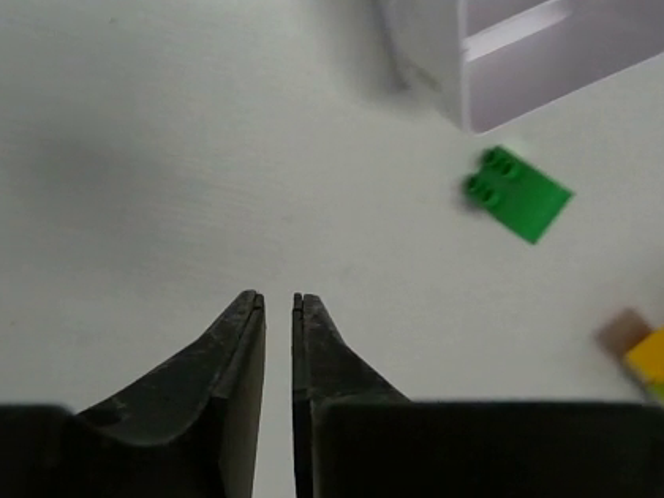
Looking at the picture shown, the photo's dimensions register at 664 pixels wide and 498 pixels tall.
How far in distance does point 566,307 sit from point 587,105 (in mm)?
136

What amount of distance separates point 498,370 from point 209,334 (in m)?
0.341

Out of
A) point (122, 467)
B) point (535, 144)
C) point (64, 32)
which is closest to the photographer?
point (122, 467)

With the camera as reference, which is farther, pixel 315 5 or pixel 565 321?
pixel 565 321

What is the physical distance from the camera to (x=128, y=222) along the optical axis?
0.969ft

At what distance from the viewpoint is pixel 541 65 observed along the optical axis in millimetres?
274

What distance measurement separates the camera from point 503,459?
3.2cm

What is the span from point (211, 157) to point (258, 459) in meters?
0.207

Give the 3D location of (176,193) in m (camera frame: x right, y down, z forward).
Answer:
(-0.075, -0.027, 0.296)

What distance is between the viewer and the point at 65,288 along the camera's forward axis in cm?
30.2

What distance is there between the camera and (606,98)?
33.9cm

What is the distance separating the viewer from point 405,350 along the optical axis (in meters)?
0.386

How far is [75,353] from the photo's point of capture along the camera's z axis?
32.1cm

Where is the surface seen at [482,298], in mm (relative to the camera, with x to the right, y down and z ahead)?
(91, 30, 383)

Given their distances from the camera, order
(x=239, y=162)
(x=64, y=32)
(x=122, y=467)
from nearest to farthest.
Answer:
(x=122, y=467) → (x=64, y=32) → (x=239, y=162)

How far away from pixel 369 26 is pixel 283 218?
4.03 inches

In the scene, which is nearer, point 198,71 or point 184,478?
point 184,478

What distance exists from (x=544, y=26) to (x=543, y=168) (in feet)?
0.261

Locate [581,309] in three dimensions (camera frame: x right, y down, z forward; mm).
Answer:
(162, 39, 413)

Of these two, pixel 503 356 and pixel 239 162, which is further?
pixel 503 356

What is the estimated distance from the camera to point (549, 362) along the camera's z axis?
0.429 meters

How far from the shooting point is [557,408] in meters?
0.035

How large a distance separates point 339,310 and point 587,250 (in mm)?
160
